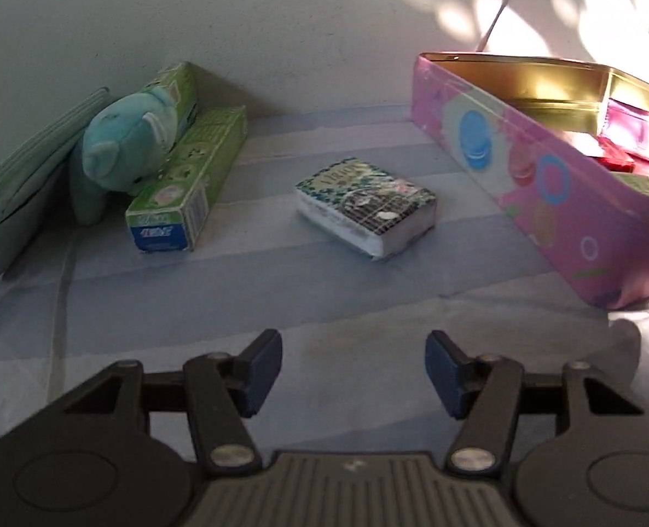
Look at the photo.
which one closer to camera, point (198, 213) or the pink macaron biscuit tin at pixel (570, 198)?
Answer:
pink macaron biscuit tin at pixel (570, 198)
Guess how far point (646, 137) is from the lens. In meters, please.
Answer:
0.306
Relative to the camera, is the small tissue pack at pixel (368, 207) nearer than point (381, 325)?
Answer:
nope
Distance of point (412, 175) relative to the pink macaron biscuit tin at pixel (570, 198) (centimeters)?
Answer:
13.4
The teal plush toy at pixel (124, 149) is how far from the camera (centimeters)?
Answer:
22.3
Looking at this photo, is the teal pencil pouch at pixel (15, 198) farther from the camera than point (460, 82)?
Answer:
nope
